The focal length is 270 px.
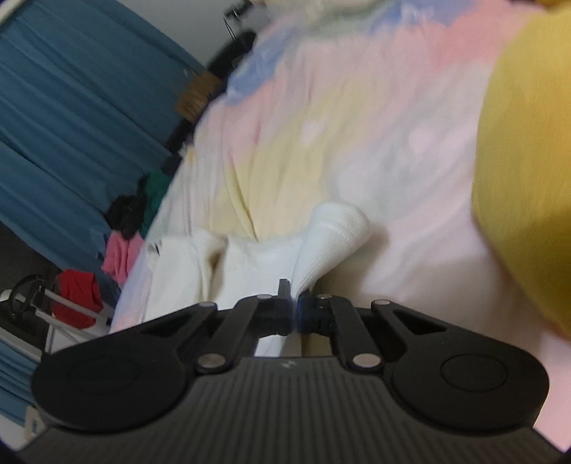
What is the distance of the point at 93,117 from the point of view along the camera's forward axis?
3.992 ft

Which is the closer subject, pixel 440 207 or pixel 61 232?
pixel 440 207

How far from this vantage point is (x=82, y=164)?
1.24 metres

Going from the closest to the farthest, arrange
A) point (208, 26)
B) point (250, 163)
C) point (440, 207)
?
point (440, 207)
point (250, 163)
point (208, 26)

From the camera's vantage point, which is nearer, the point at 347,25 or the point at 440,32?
the point at 440,32

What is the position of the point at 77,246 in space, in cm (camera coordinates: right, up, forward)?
(-130.6, -12.0, 123.8)

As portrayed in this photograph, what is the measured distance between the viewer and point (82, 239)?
1.26m

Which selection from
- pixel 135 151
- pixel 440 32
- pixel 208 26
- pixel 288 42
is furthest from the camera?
pixel 135 151

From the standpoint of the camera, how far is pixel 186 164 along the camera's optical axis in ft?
2.08

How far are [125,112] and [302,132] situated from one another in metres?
1.56

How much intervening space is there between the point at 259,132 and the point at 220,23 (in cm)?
130.6

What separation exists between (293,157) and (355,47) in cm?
23.8

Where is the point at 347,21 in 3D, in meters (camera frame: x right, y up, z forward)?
(0.120, 0.435, 0.433)

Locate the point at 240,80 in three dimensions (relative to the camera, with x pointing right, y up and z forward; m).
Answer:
(-0.145, 0.425, 0.682)

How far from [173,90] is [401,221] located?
5.981 feet

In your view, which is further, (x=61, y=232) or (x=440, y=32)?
(x=61, y=232)

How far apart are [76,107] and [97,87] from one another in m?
0.19

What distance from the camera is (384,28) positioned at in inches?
13.32

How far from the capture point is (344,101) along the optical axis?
329 mm

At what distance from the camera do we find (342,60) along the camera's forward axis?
375 millimetres

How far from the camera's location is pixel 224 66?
1.32 meters

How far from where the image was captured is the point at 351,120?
0.30 meters

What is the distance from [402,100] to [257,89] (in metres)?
0.41
